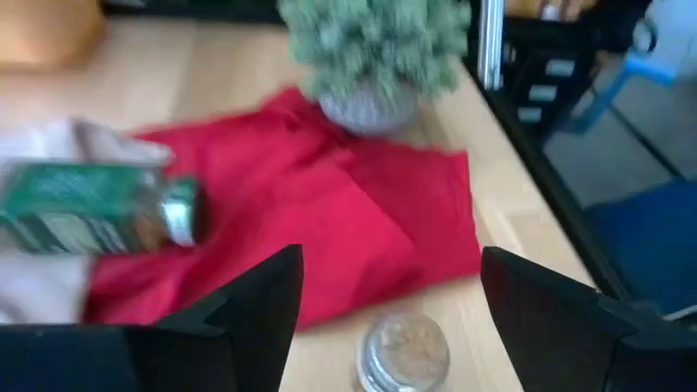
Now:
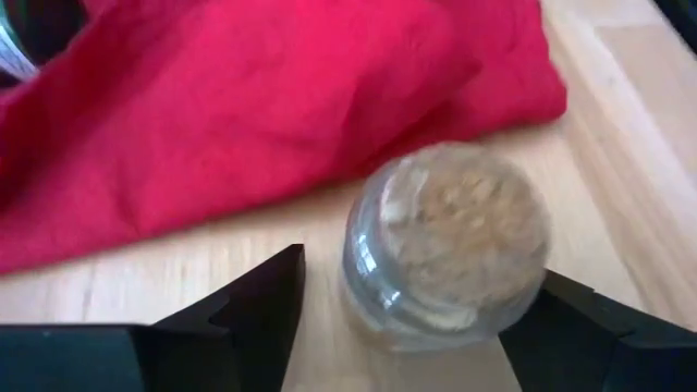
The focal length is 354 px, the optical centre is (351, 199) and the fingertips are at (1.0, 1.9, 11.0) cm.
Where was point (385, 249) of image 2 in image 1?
[382, 357]
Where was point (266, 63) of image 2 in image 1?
[315, 248]
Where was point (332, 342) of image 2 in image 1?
out of view
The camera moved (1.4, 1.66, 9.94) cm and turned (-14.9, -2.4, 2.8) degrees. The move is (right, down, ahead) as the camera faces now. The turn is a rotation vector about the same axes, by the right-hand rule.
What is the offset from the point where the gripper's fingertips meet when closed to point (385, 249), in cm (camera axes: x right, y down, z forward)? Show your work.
In image 1: (382, 357)
Lens distortion: small, but the point shifts too little to triangulate reliably
Estimated depth ≈ 6.4 cm
Right of the camera = (x - centre x) * depth / focal length = (385 - 351) * 6.4 / 354 = 0.6 cm
Down from the camera = (y - centre y) * depth / focal length = (249 - 199) * 6.4 / 354 = 0.9 cm
Offset = (right, down, depth) - fingertips = (0.6, 0.9, 6.4) - (1.0, 1.9, 11.0) = (-0.4, -1.0, -4.6) cm
Between the fingers? no
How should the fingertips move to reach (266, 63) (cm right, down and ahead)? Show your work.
In image 1: (315, 248)
Lens distortion: small
With the camera's turn undone = (315, 248) rotated by (14.9, 2.4, -2.8) degrees = (330, 157)
Shift in y = 157 - 63 = 94 px
Pixels from centre = 157 - 199 = -42 px
Depth = (focal length * move down - pixels from centre * move ahead) / shift = (354 * 1.66 - (-42) * 9.94) / 94 = (587.64 - (-417.48)) / 94 = 1005.12 / 94 = 10.7 cm
Right of the camera = (x - centre x) * depth / focal length = (266 - 351) * 10.7 / 354 = -2.6 cm
Down from the camera = (y - centre y) * depth / focal length = (63 - 199) * 10.7 / 354 = -4.1 cm
Offset = (right, down, depth) - fingertips = (-2.6, -4.1, 10.7) - (1.0, 1.9, 11.0) = (-3.6, -6.0, -0.3) cm
Between the fingers? no
